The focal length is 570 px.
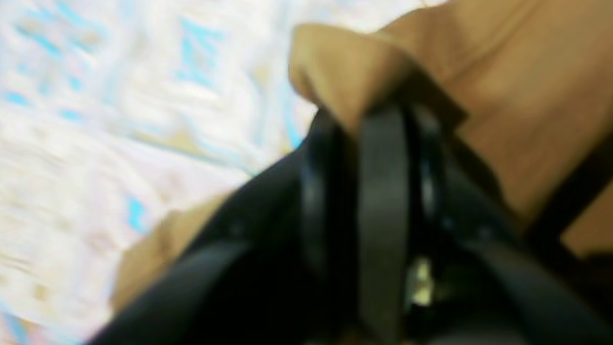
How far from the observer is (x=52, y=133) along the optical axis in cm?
28.9

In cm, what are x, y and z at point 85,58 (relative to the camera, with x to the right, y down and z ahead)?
(-10.4, -5.4, 28.3)

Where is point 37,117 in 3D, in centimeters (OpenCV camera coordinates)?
(-13.1, -2.7, 29.5)

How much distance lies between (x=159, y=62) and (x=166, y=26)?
0.017 m

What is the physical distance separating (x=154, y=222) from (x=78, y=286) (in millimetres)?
52

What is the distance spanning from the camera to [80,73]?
11.17 inches

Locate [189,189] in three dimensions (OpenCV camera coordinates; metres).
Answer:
(-0.048, 0.007, 0.244)

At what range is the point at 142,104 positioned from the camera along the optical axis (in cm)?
26.2

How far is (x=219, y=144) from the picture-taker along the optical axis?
9.41 inches

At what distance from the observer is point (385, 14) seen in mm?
207

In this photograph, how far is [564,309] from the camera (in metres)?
0.068

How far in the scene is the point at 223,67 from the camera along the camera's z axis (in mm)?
242

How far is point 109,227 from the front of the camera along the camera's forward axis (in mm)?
264

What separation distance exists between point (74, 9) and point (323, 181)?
0.244 meters

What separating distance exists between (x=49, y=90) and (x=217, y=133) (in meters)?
0.106

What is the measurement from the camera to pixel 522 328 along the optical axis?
2.62 inches
